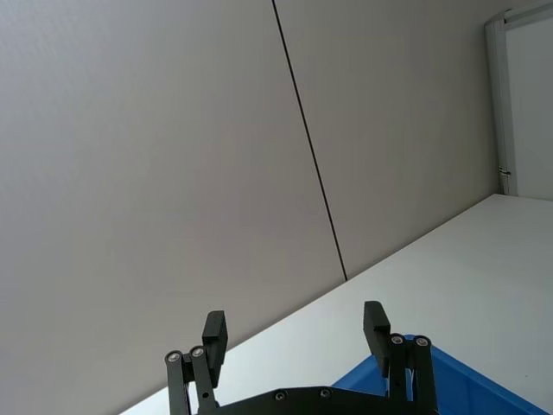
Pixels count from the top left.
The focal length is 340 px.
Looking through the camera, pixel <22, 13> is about 14.4 inches away.
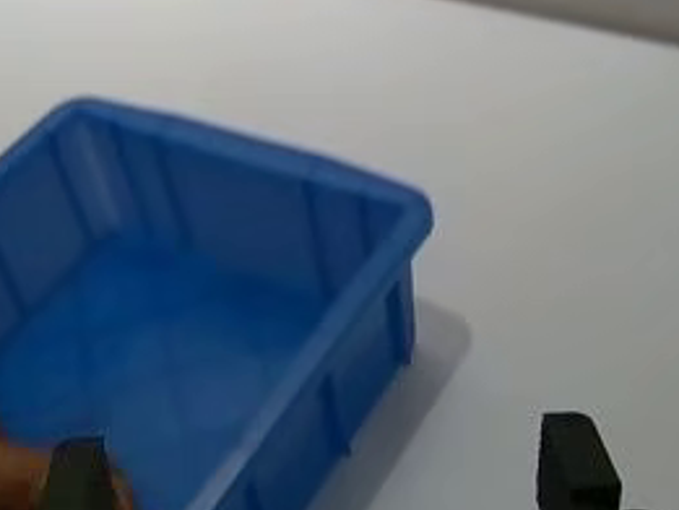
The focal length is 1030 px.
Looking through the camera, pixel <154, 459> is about 15.1 inches away.
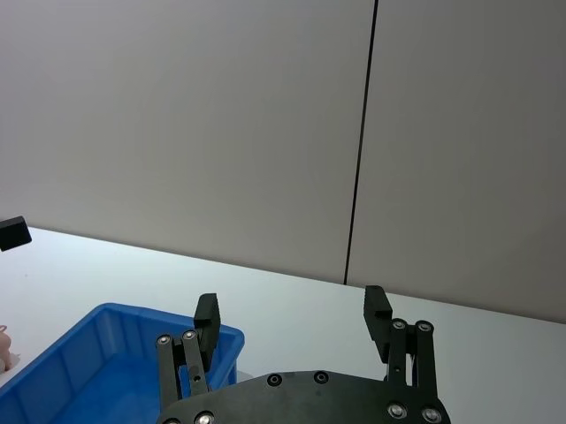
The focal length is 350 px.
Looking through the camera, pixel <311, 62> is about 18.5 inches away.
